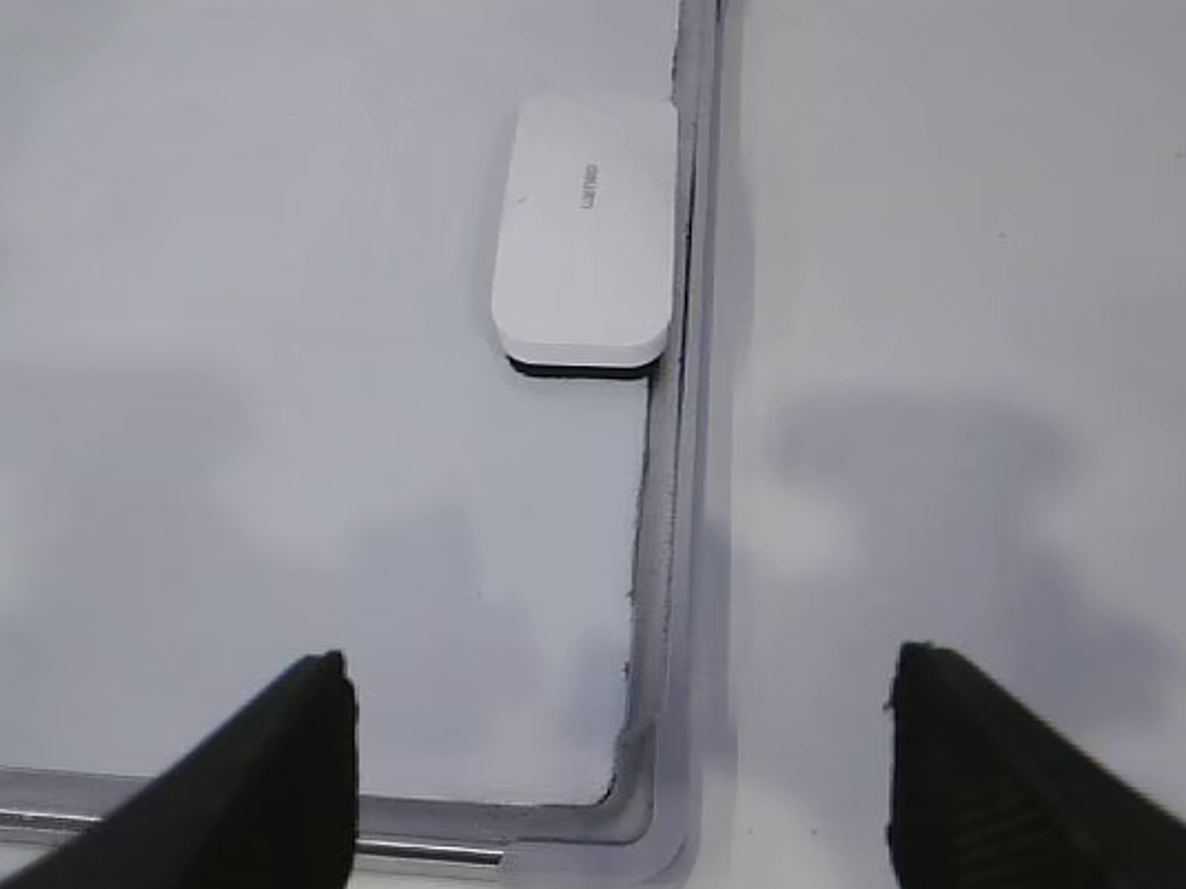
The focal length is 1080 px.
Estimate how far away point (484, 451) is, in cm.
36.6
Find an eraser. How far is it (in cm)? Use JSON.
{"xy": [586, 229], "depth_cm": 38.0}
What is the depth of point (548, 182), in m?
0.393
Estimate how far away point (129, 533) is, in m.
0.348
